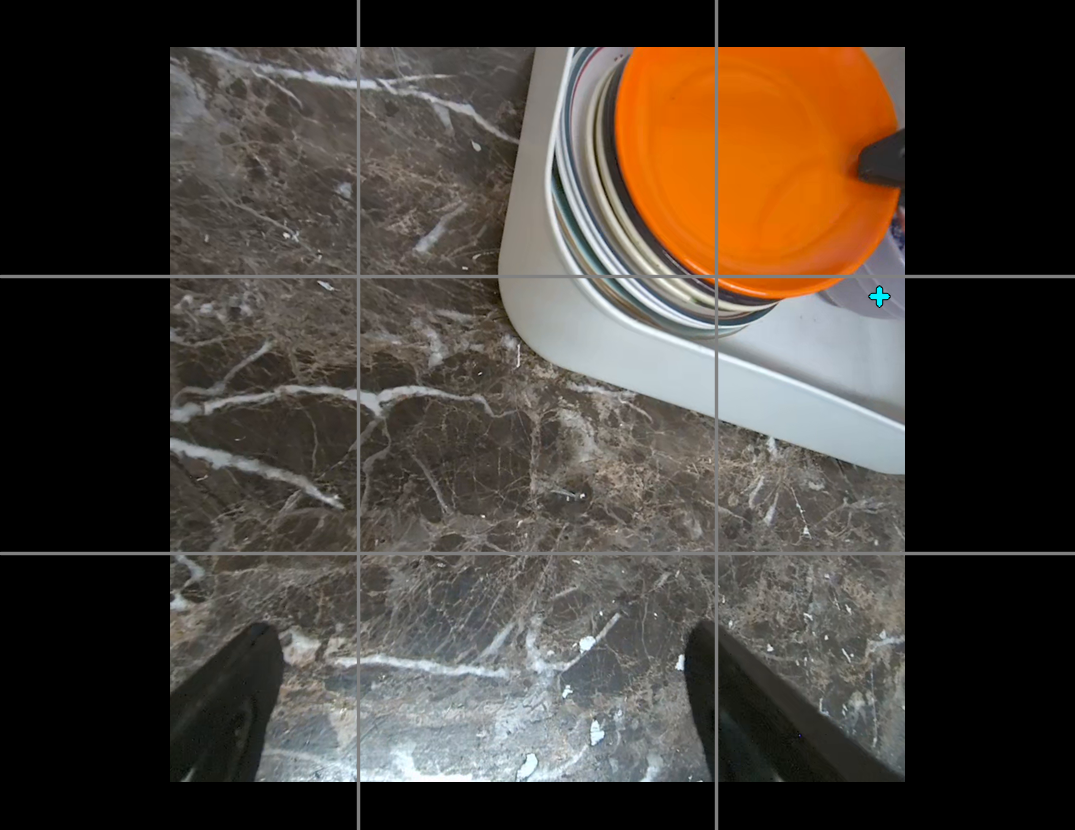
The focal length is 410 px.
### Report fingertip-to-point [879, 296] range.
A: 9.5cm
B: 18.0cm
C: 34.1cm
C: 34.1cm

